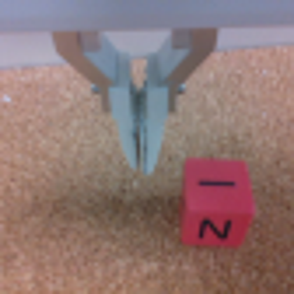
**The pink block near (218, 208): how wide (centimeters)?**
3.5 centimeters.

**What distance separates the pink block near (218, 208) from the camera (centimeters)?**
18.6 centimeters.

